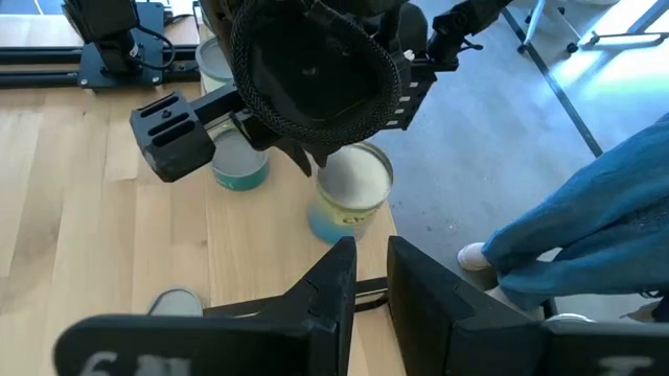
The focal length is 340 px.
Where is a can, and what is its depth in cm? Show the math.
Position in the image: (353, 193)
Edges: (318, 172), (374, 211)
Span in pixels = √((374 − 318)² + (211 − 172)²) = 68 px
True span ≈ 6.2 cm
Distance = focal length × true span ÷ span in pixels = 340 × 6.2 ÷ 68 = 31.0 cm
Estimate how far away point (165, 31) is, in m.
0.656
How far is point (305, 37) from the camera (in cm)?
16.9
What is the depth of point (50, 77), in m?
0.560
